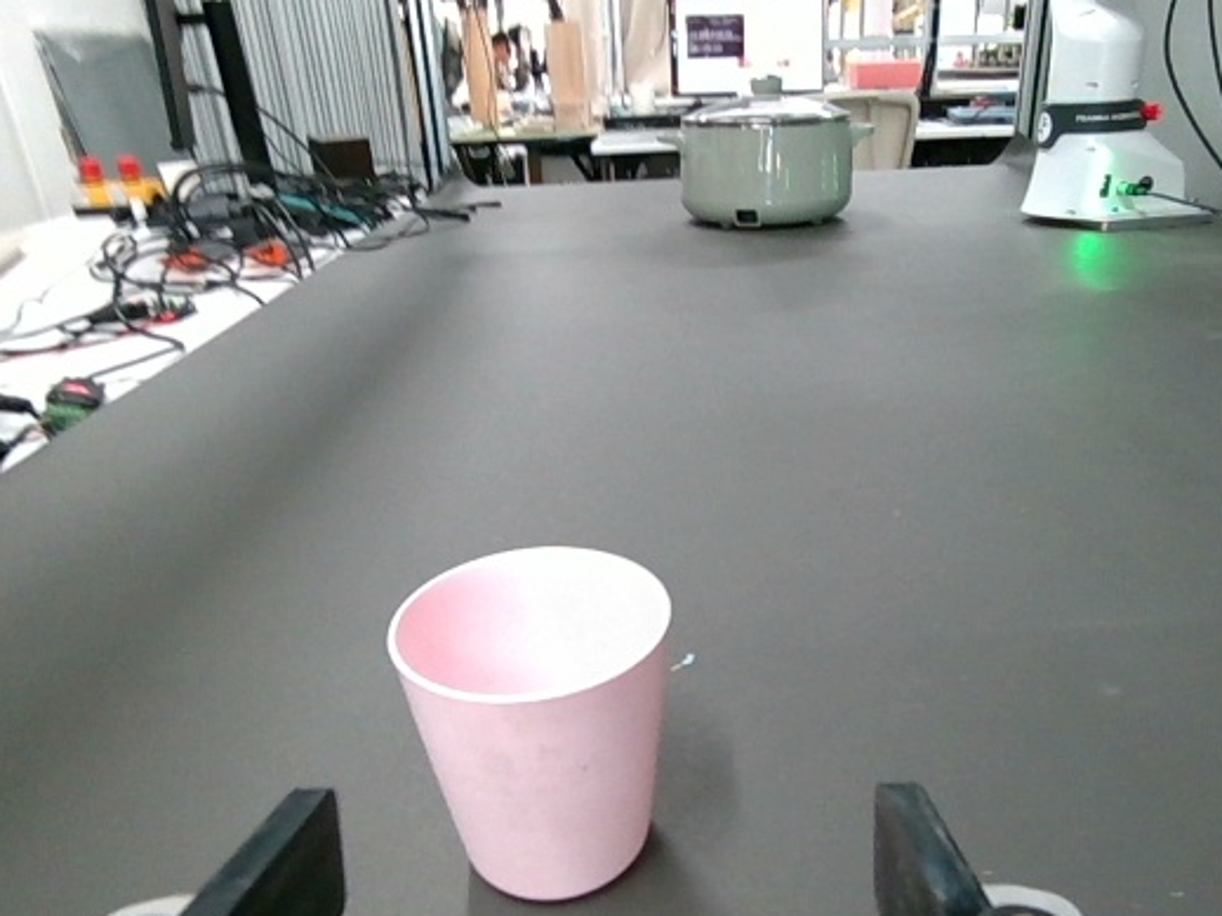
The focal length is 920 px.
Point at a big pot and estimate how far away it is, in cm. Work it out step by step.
Position in the image: (766, 158)
Edges: (680, 158), (852, 146)
Size in the image = √((852 - 680)² + (158 - 146)²) = 172 px
Actual size ≈ 23.6 cm
Depth = focal length · actual size / size in the image = 920 · 23.6 / 172 = 126.2 cm
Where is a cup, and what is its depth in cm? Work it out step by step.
Position in the image: (526, 653)
Edges: (529, 549), (529, 898)
Size in the image = 898 - 549 = 349 px
Actual size ≈ 10.1 cm
Depth = focal length · actual size / size in the image = 920 · 10.1 / 349 = 26.6 cm
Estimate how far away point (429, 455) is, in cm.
56.8
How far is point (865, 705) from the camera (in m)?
0.336
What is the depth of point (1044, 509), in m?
0.468
